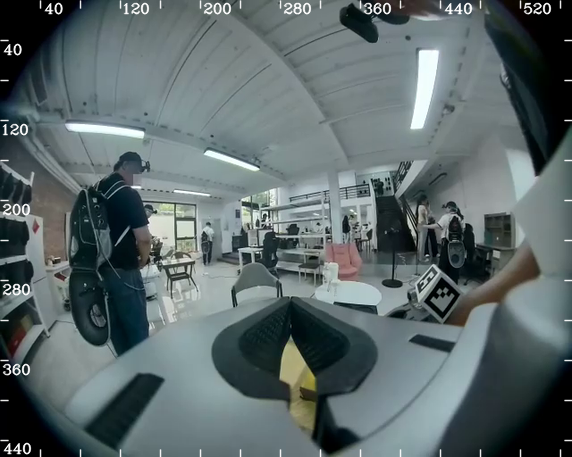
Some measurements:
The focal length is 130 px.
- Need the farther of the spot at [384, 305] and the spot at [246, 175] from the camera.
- The spot at [246, 175].
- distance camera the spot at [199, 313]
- Around 1.65 m.
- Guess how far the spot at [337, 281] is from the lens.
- Around 0.82 m.
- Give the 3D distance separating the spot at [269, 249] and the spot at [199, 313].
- Around 1.87 m.
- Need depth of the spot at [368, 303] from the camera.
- Around 0.77 m.
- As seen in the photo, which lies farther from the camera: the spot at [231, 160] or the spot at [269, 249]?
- The spot at [269, 249].
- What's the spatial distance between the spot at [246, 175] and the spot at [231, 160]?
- Around 1.64 m.
